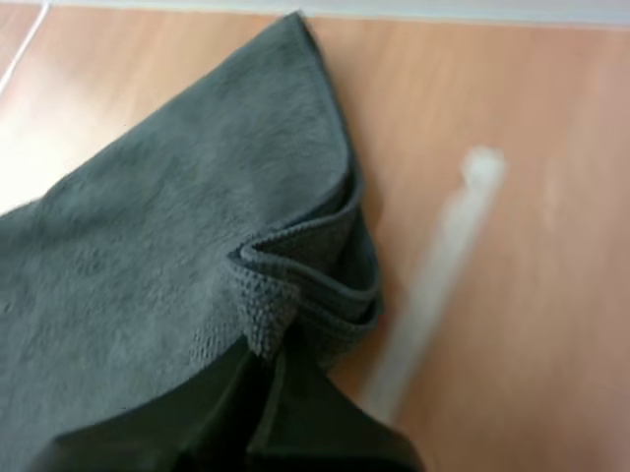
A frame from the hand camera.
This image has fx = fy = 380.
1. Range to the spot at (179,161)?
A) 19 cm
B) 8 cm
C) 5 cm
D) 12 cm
A
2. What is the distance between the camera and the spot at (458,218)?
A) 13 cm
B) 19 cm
A
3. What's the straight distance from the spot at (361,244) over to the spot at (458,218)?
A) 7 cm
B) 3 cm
B
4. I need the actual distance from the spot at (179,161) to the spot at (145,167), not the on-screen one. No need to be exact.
2 cm
